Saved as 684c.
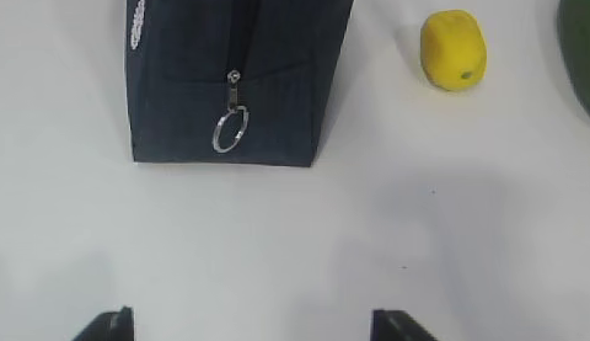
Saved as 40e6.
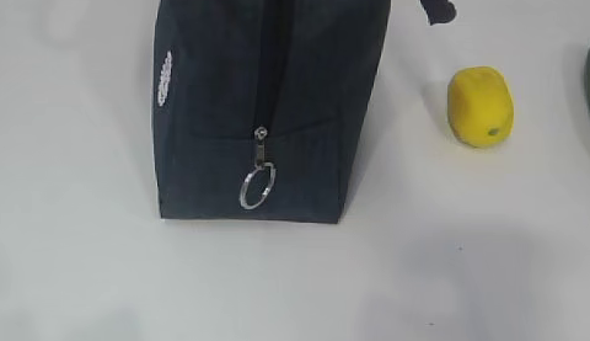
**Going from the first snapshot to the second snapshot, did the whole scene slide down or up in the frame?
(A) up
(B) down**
B

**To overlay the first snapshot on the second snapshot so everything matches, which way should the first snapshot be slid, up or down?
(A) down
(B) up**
A

